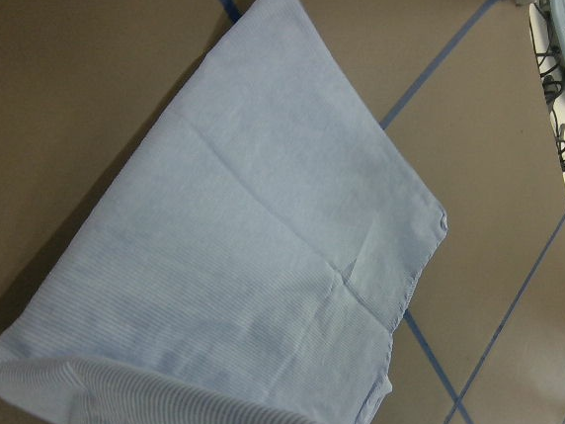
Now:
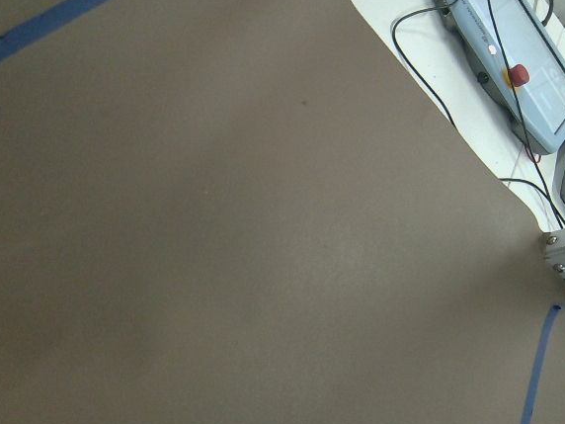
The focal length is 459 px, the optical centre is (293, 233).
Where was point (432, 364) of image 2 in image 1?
out of view
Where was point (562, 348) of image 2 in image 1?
[489, 29]
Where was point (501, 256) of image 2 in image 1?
out of view
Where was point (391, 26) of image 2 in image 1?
out of view
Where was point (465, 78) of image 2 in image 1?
out of view
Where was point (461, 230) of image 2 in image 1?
out of view
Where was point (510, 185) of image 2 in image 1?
out of view
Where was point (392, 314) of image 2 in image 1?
out of view
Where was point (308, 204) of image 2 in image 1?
out of view
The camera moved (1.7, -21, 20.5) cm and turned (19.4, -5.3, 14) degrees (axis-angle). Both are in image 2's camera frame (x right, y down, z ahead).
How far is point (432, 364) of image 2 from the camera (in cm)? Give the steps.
Same point in image 1: out of view, so can't triangulate
Depth by eye ≈ 30.6 cm
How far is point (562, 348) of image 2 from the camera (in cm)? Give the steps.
Same point in image 1: (489, 29)
Lens distortion: small
Without the rotation = (489, 29) rotated by (-19.4, 5.3, -14) degrees = (484, 149)
Disparity in y = 149 − 348 = -199 px
Pixels from centre = 149 − 233 = -84 px
Depth = (focal length × move down − pixels from centre × move ahead) / disparity = (459 × (-21) − (-84) × 20.5) / (-199) = (-9639 − (-1722)) / (-199) = -7917 / (-199) = 39.8 cm
